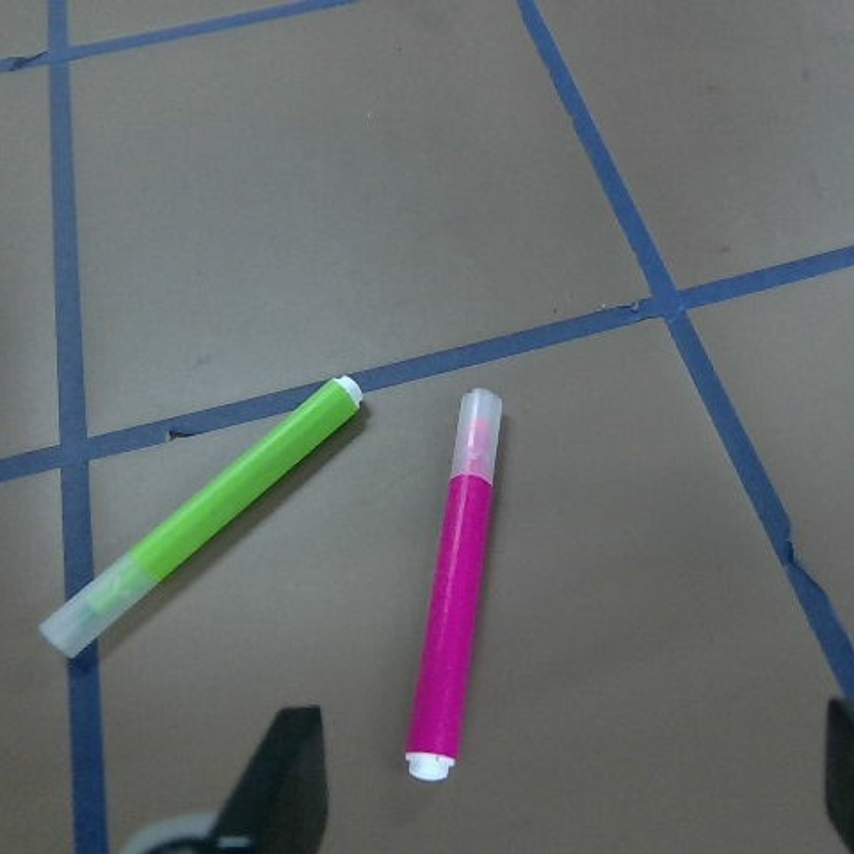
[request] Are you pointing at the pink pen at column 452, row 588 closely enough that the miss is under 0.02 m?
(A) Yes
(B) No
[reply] (B)
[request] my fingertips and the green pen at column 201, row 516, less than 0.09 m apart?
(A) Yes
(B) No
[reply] (B)
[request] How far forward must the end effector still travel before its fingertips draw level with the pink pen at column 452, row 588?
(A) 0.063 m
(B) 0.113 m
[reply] (B)
